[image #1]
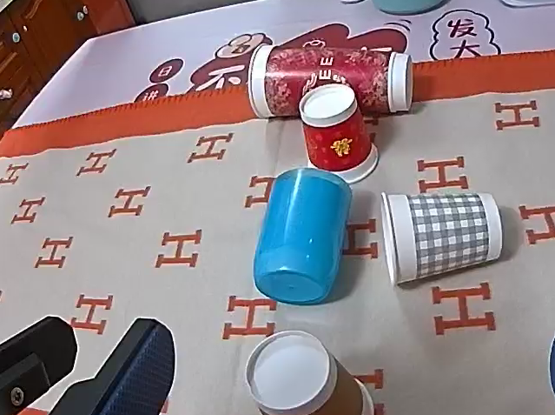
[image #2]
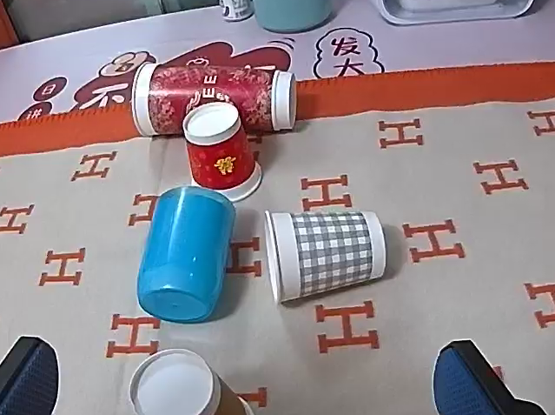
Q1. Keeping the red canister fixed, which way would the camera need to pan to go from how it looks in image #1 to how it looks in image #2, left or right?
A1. right

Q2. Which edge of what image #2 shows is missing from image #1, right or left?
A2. right

